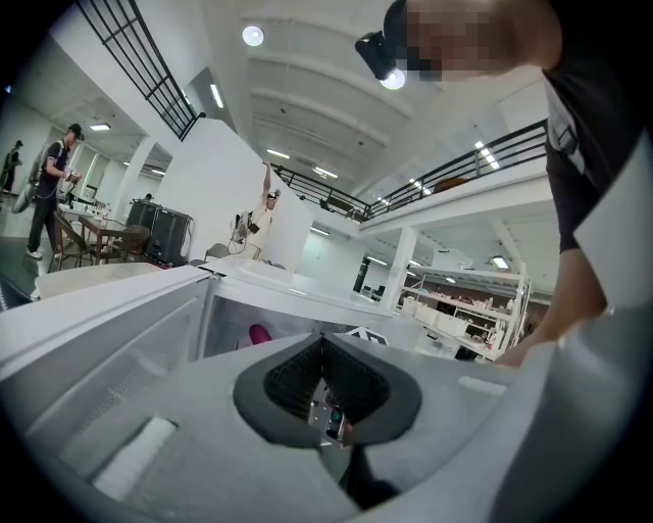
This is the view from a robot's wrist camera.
[INFO] distance camera to the spot at pixel [410, 170]: 13.8 feet
[INFO] camera depth of the eggplant at [261, 333]: 1.1 feet
[INFO] the eggplant at [261, 333] to the spot at pixel [310, 248] dist: 16.7 feet
[INFO] less depth (the spot at pixel [388, 185] vs the spot at pixel [211, 317]): The spot at pixel [211, 317]
[INFO] the spot at pixel [373, 373] observed depth: 0.2 feet
[INFO] line length the spot at pixel [211, 317] to the spot at pixel [388, 185]: 20.3 feet
[INFO] more distant: the spot at pixel [340, 386] or the spot at pixel [348, 151]: The spot at pixel [348, 151]
[INFO] the spot at pixel [310, 248] distance from lens: 17.6 feet
